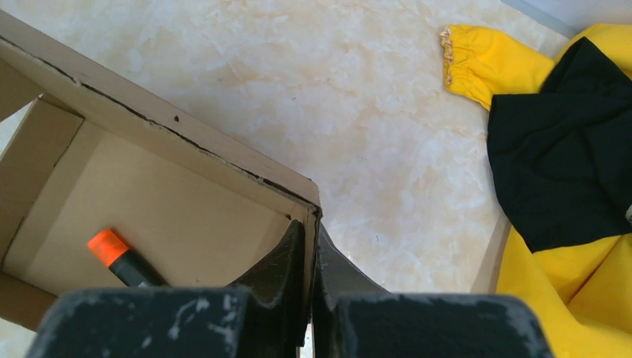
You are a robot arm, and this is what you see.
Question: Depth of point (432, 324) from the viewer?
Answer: Point (432, 324) lies at roughly 3.1 cm from the camera.

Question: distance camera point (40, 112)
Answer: The range from the camera to point (40, 112) is 30.1 cm.

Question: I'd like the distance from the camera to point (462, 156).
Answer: The depth of point (462, 156) is 39.1 cm.

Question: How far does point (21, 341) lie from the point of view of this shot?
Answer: The distance between the camera and point (21, 341) comes out to 32.7 cm.

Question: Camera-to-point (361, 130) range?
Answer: Measured from the camera, point (361, 130) is 38.0 cm away.

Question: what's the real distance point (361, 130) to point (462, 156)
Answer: The distance separating point (361, 130) and point (462, 156) is roughly 12.8 cm.

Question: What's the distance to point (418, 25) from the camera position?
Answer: The z-distance from the camera to point (418, 25) is 39.9 cm.

